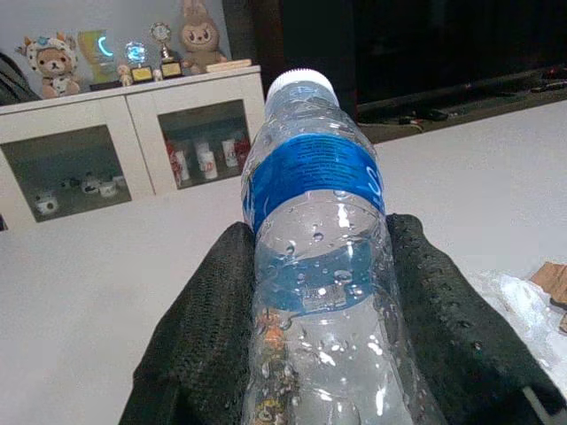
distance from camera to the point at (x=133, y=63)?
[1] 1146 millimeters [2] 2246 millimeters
[1]
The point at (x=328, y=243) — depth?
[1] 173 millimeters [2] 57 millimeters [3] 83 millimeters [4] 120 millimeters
[3]
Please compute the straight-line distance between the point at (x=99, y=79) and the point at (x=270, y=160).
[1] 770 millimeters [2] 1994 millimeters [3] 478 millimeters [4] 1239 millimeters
[4]
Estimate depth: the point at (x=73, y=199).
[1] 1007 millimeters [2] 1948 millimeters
[1]
